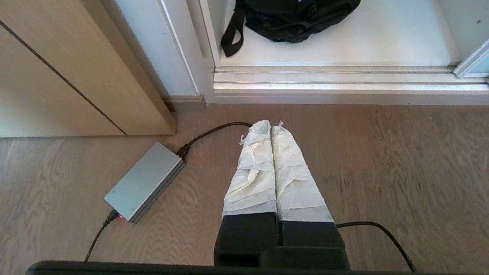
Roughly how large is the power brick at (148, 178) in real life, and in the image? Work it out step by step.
Real size: about 22.0 cm
Opposite edges: (117, 213), (173, 152)
Size in the image = sqrt((173 - 117)^2 + (213 - 152)^2) = 83 px
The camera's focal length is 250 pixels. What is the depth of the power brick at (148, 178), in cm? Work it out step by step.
Depth = focal length * real size / size in the image = 250 * 22.0 / 83 = 66.3 cm
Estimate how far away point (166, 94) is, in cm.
78.6
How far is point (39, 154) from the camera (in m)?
0.82
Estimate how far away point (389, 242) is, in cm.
65.3
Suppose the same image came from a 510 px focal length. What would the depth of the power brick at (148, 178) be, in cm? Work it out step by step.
Depth = focal length * real size / size in the image = 510 * 22.0 / 83 = 135.2 cm
